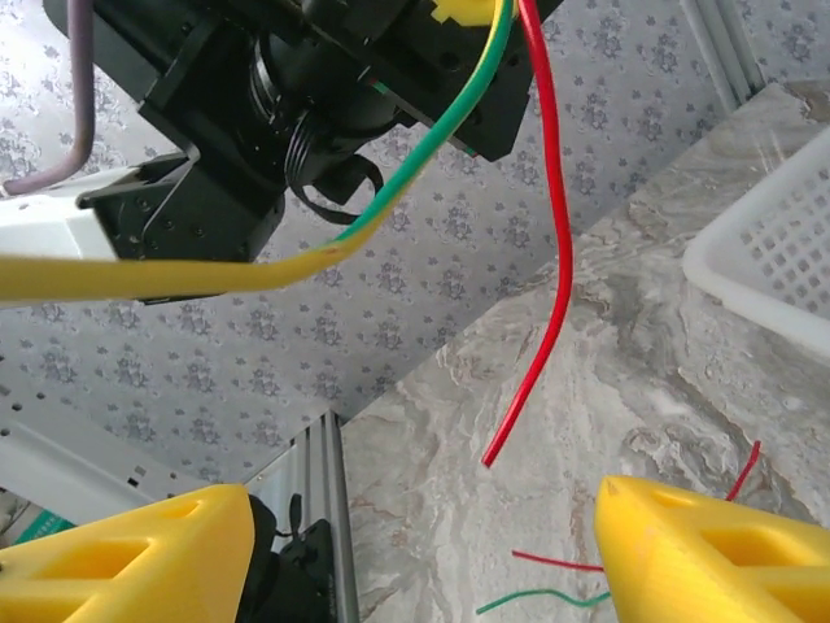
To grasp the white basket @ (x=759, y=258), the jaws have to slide right.
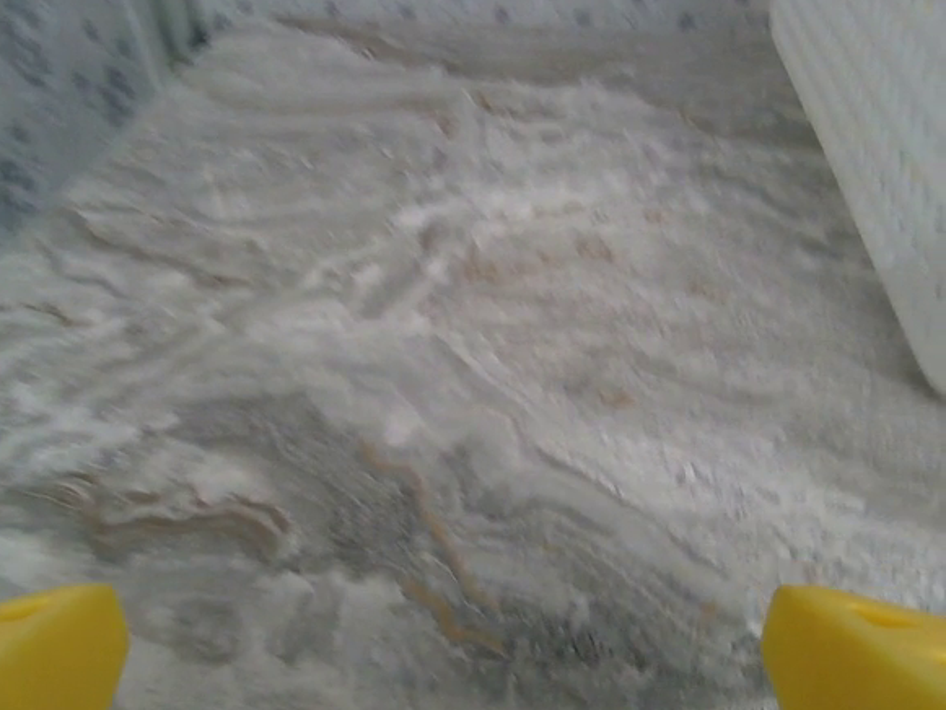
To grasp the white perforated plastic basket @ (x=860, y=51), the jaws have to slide right.
